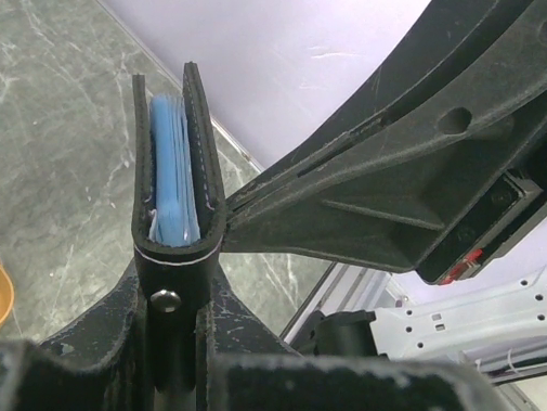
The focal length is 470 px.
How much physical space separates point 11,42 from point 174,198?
68.7 centimetres

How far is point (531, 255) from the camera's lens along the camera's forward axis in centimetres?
71.5

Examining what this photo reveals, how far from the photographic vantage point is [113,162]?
62.8cm

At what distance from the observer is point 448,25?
154mm

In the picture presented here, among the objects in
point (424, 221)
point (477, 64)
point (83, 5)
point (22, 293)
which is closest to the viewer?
point (477, 64)

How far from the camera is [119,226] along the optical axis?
0.58 m

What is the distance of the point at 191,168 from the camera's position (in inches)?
4.21

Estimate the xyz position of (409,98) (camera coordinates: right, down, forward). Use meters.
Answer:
(0.042, -0.034, 0.155)

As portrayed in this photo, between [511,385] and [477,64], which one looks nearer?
[477,64]

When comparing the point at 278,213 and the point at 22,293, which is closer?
the point at 278,213

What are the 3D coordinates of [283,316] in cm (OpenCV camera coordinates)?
(1.1, 15.5, 66.4)

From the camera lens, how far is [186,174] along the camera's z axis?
0.343ft

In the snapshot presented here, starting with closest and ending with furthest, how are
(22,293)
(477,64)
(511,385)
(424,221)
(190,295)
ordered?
(190,295), (477,64), (424,221), (22,293), (511,385)

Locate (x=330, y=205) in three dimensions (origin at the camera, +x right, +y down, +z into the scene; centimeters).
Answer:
(1.8, 0.0, 16.0)

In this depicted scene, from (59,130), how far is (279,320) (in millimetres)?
401

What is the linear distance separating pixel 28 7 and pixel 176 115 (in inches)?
28.96

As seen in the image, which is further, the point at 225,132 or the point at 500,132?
the point at 225,132

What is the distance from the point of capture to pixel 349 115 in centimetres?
15.9

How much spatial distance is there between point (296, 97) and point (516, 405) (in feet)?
2.11

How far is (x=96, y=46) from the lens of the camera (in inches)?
28.71

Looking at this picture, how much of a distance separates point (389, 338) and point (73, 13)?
26.94 inches

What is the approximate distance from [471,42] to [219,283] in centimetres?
10.7

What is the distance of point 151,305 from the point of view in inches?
3.72
